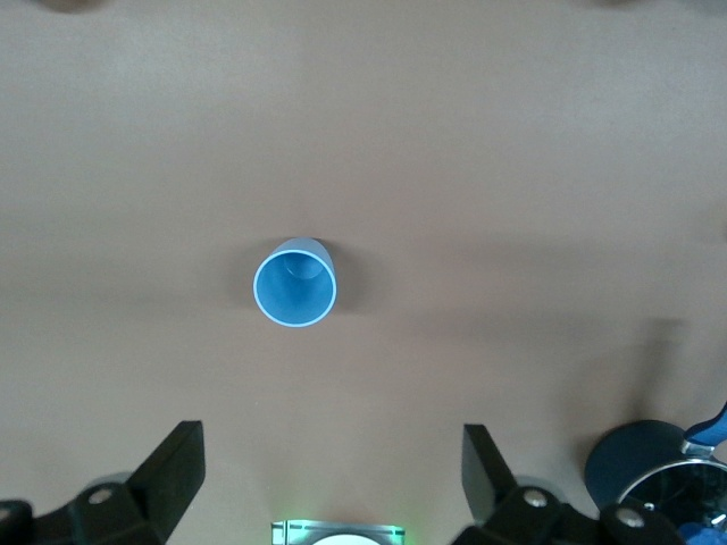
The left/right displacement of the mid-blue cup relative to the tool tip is 69 mm left.
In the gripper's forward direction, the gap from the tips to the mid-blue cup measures 344 mm.
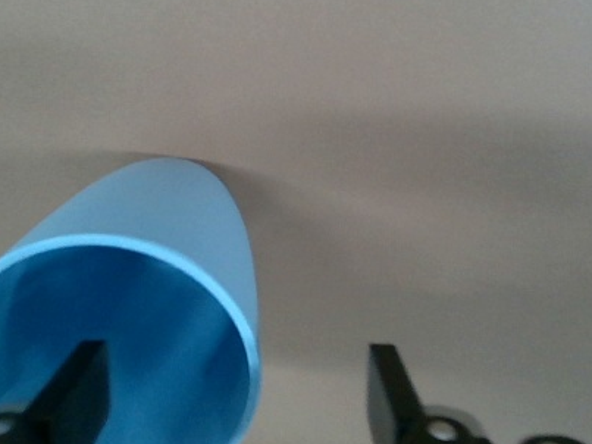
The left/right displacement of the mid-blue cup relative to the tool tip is 47 mm left.
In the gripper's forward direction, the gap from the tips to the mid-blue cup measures 78 mm.
